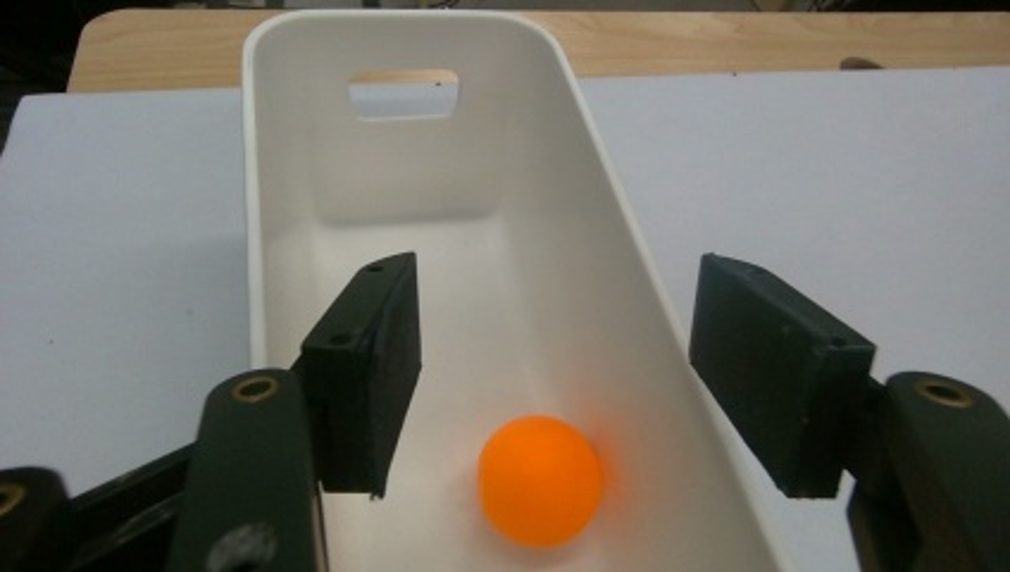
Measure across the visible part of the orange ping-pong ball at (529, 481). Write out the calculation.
Actual size ≈ 4.1 cm
Edge pixels: (479, 481), (601, 481)
Size in pixels = 601 - 479 = 122 px
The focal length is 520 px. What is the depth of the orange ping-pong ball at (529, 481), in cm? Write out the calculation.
Depth = focal length × actual size / size in pixels = 520 × 4.1 / 122 = 17.5 cm
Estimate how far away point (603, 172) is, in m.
0.148
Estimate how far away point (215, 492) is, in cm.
5.2
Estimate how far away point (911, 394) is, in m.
0.066
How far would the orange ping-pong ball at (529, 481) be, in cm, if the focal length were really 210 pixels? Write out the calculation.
Depth = focal length × actual size / size in pixels = 210 × 4.1 / 122 = 7.1 cm
